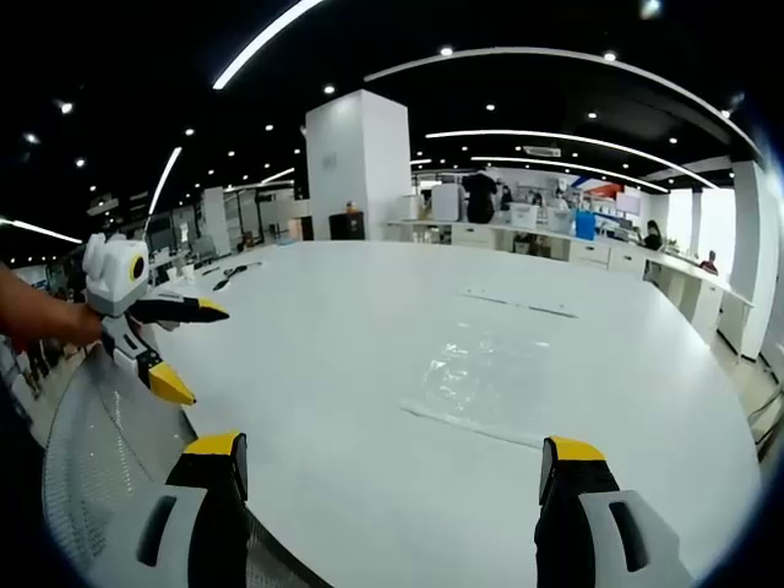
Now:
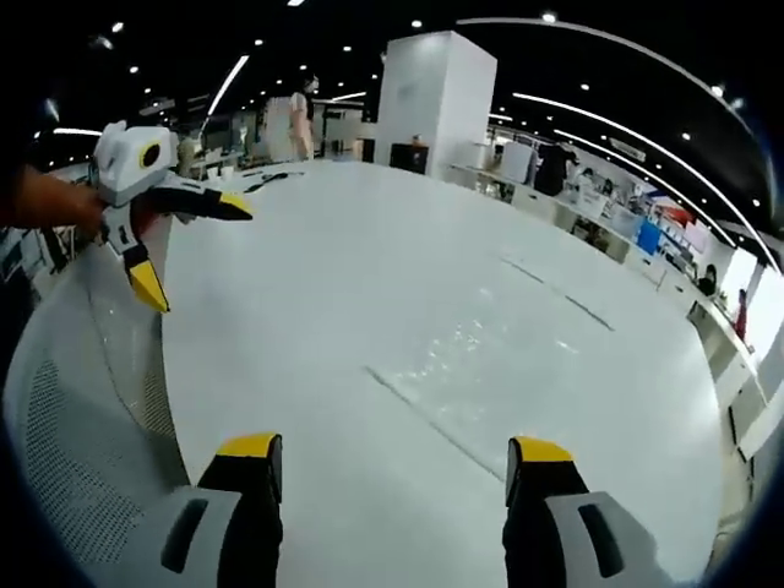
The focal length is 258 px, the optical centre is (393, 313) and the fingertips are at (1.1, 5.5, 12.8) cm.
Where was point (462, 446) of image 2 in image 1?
[498, 436]
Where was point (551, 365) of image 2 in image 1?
[539, 364]
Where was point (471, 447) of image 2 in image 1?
[504, 435]
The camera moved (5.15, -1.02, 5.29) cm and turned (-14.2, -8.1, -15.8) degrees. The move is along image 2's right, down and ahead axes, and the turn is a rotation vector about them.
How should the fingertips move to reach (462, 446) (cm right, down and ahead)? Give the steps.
Same point in image 1: (498, 436)
Lens distortion: too large to triangulate
Depth ≈ 18.5 cm
Right of the camera ≈ 5.7 cm
Down from the camera ≈ 10.8 cm
Offset = (right, down, depth) - fingertips = (5.7, 10.8, 18.5) - (1.1, 5.5, 12.8) = (4.6, 5.3, 5.7) cm
Would closing now pinch that exact spot? no
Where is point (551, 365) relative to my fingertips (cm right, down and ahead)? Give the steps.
Same point in image 1: (539, 364)
Lens distortion: too large to triangulate
Depth ≈ 26.5 cm
Right of the camera ≈ 19.2 cm
Down from the camera ≈ 6.3 cm
Offset = (right, down, depth) - fingertips = (19.2, 6.3, 26.5) - (1.1, 5.5, 12.8) = (18.1, 0.8, 13.7) cm
Would closing now pinch that exact spot? no
